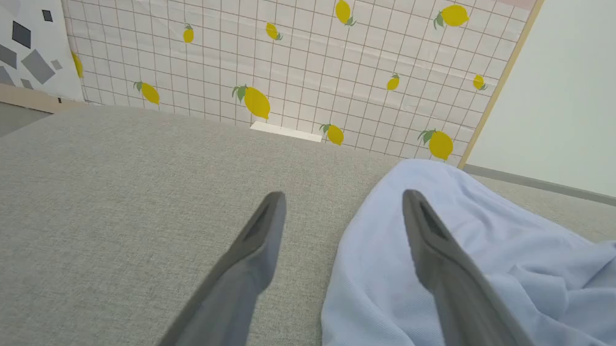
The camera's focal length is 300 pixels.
distance camera to the lemon-patterned panel at (309,50):
83 centimetres
the point at (252,61) depth estimate:
88 centimetres
distance from camera to the point at (103,302):
19 centimetres
distance between the point at (252,61) and the lemon-patterned panel at (309,50):
17 centimetres
the point at (214,110) camera distance:
97 centimetres
the point at (526,159) distance from viewpoint:
108 centimetres
farther of the point at (30,4) and the point at (557,175):
the point at (557,175)
point-to-point distance the point at (30,4)–the point at (526,159):
171 centimetres
